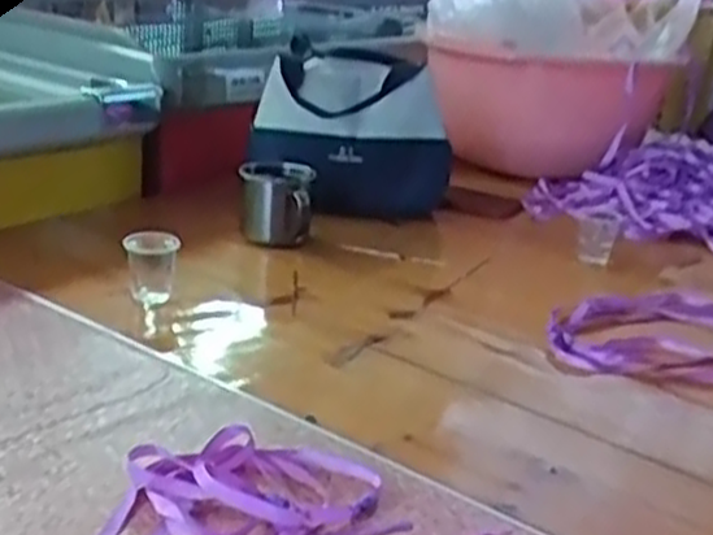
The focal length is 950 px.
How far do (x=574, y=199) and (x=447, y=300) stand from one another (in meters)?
0.453

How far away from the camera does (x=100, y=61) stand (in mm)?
1224

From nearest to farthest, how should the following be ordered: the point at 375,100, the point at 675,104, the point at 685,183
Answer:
1. the point at 375,100
2. the point at 685,183
3. the point at 675,104

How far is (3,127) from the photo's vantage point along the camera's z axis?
38.12 inches

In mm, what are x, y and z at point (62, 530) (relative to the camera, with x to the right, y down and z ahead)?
(-169, 152, 539)

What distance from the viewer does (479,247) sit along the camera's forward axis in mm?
1203

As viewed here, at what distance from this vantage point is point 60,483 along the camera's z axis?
0.580 metres

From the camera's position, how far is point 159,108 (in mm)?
1149

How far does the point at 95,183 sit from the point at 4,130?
15.7 cm

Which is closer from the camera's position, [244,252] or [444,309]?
[444,309]

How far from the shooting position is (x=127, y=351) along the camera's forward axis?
77.0 cm

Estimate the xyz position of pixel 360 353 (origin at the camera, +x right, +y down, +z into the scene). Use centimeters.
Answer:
(0.3, 7.3, 80.1)

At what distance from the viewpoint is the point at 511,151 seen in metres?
1.456

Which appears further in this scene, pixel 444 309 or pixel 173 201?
pixel 173 201

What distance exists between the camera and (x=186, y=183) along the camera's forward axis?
1.225 m

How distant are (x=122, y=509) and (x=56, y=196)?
1.929 feet

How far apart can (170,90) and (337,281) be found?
0.391 m

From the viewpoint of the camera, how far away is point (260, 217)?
41.10 inches

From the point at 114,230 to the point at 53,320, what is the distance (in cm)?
32.4

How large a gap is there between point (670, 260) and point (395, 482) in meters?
0.656

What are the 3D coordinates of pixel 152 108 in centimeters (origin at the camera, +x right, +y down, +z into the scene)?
(-24.9, -19.5, 114.8)

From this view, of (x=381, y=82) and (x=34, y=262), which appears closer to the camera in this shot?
(x=34, y=262)

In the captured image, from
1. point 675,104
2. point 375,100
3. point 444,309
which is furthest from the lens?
point 675,104
